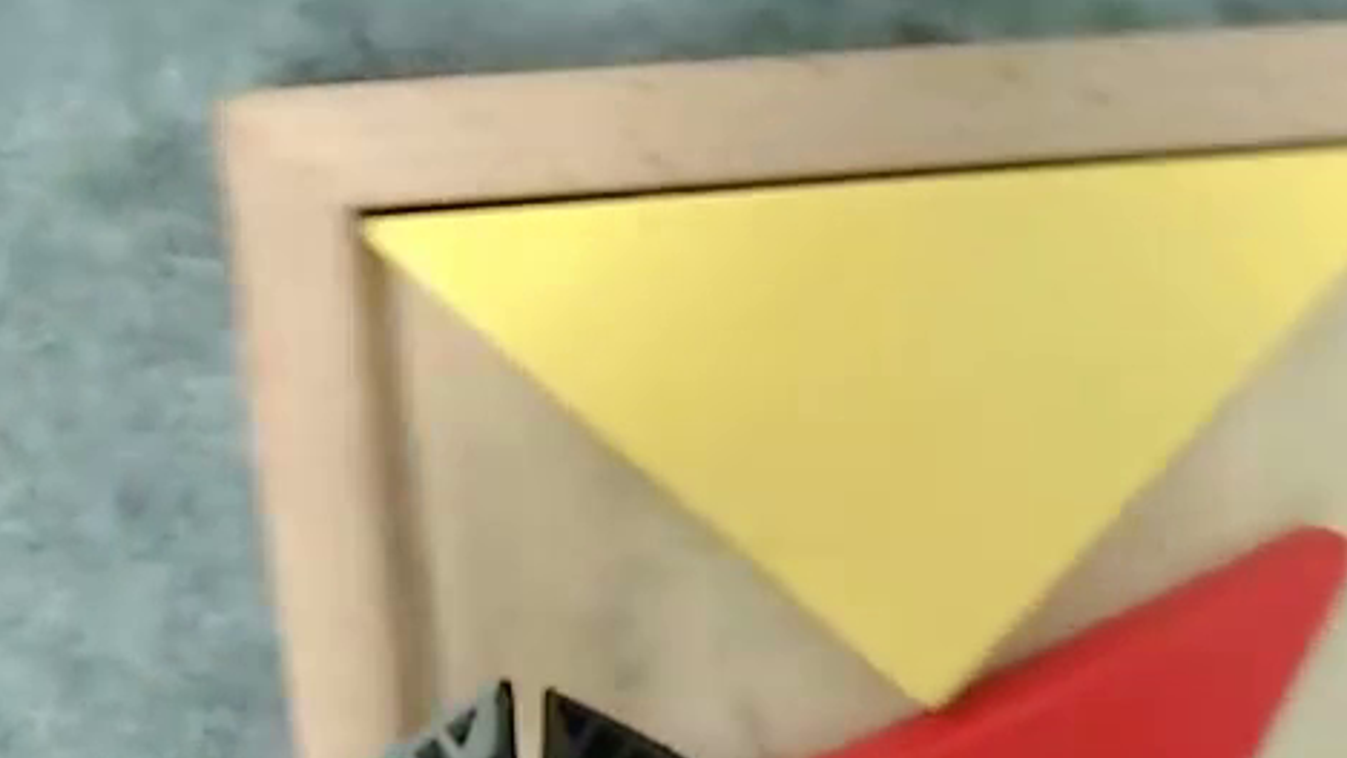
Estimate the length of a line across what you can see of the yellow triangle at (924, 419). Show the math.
True size ~ 4.8 cm
Edge pixels: (908, 180), (944, 695)
Apparent size = sqrt((944 - 908)**2 + (695 - 180)**2) = 516 px
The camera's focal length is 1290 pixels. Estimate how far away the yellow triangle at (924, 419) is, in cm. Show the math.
Depth = focal length * true size / apparent size = 1290 * 4.8 / 516 = 12.0 cm
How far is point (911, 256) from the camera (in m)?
0.12
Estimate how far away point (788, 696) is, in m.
0.13
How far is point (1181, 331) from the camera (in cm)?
12.0
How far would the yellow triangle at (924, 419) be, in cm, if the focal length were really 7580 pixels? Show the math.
Depth = focal length * true size / apparent size = 7580 * 4.8 / 516 = 70.5 cm
